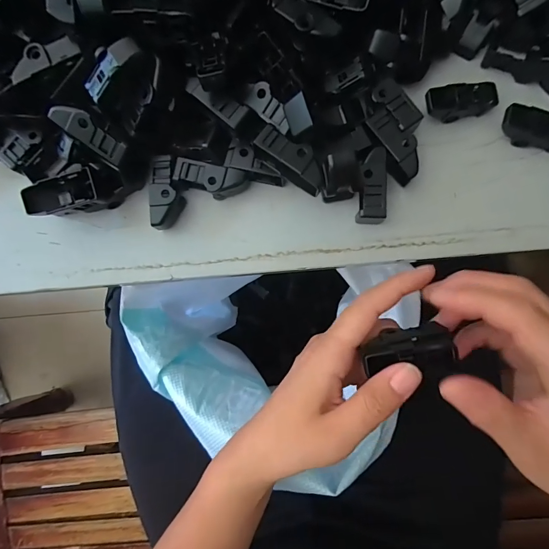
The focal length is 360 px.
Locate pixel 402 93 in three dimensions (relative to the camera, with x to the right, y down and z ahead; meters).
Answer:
(0.083, -0.117, 0.234)

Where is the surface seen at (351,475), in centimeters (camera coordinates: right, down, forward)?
(5.8, 15.1, 27.1)

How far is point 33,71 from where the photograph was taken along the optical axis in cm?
20.9

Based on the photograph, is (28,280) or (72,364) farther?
(72,364)

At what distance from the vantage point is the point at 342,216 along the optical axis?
251 mm

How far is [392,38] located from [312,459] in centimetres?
25.2

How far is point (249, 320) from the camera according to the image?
0.571 m

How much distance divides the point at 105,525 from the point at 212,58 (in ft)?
1.949

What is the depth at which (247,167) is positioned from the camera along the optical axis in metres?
0.238

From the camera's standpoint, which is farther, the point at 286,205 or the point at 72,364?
the point at 72,364

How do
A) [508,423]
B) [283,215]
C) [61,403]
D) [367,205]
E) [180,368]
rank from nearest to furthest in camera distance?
1. [508,423]
2. [367,205]
3. [283,215]
4. [180,368]
5. [61,403]

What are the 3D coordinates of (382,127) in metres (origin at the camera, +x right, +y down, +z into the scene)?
(0.071, -0.096, 0.234)

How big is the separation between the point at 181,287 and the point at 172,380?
0.407 feet

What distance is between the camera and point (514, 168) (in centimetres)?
24.6

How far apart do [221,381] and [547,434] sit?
0.876 ft

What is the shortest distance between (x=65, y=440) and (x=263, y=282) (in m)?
0.381

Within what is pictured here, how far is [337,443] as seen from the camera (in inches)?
7.27

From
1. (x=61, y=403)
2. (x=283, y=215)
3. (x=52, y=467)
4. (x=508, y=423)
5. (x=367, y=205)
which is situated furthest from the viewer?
(x=61, y=403)

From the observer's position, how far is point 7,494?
527 mm

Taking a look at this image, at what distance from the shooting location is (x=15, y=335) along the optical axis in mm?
847

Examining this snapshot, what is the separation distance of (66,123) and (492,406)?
0.278 metres

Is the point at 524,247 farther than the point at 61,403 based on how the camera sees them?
No

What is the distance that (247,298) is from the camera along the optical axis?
57.6cm
